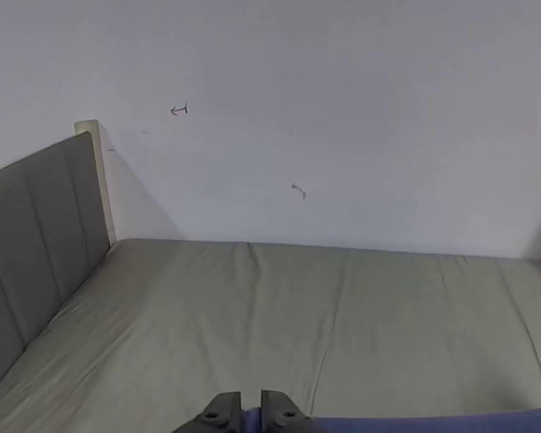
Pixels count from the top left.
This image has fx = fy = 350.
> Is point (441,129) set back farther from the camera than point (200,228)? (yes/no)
no
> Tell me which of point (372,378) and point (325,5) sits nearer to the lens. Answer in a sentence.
The nearer to the camera, of point (372,378) and point (325,5), is point (372,378).
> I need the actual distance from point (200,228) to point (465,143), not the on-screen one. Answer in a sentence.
distance from point (200,228) to point (465,143) is roughly 81.8 cm
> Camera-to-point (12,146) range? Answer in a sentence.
Looking through the camera, point (12,146) is about 96.2 cm away.
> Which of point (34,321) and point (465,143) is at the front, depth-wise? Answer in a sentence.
Between point (34,321) and point (465,143), the lens is nearest to point (34,321).
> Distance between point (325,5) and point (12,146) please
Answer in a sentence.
The 3D distance between point (325,5) and point (12,146) comes to 105.3 cm.
